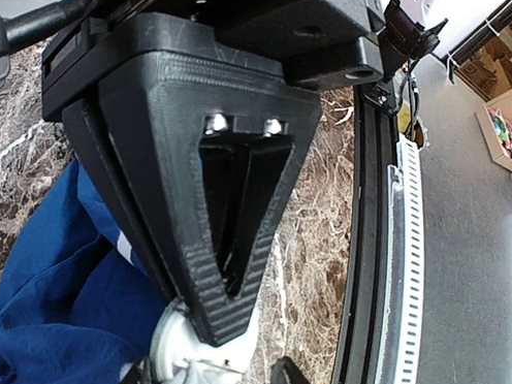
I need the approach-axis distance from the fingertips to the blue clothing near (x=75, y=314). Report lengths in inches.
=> 4.0 inches.
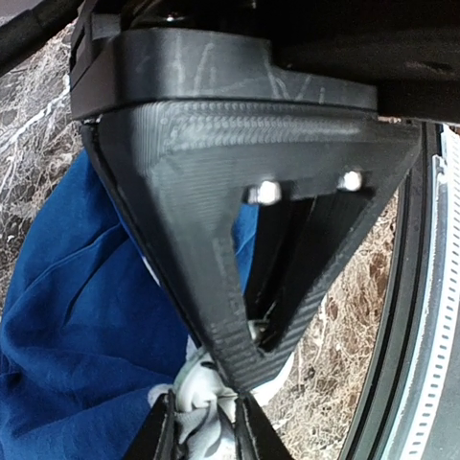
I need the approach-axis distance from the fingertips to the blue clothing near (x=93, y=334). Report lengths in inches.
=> 3.2 inches.
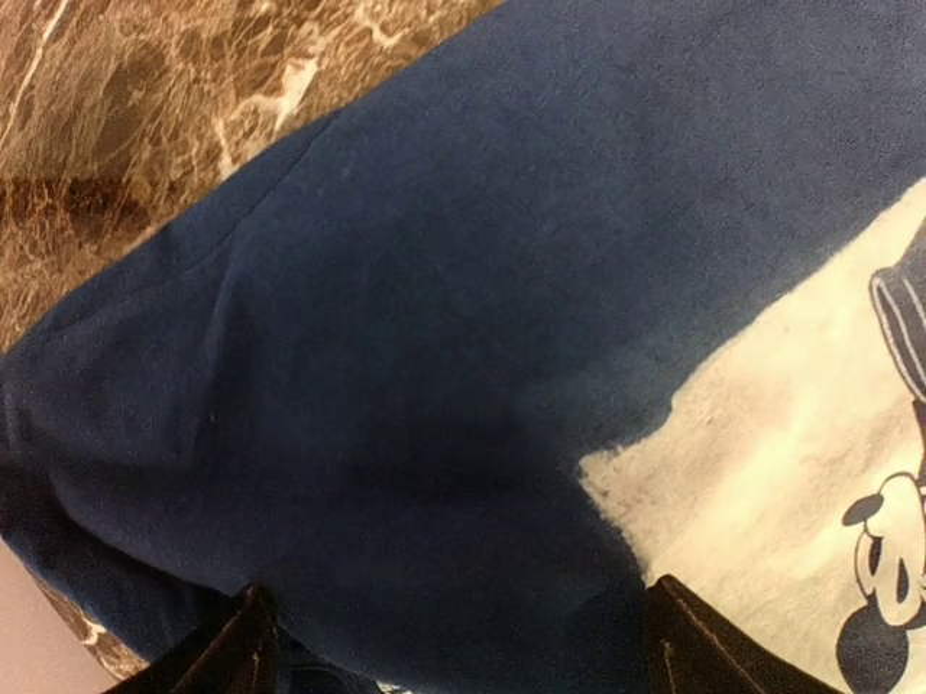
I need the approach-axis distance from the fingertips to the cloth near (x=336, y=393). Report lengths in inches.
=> 1.0 inches.
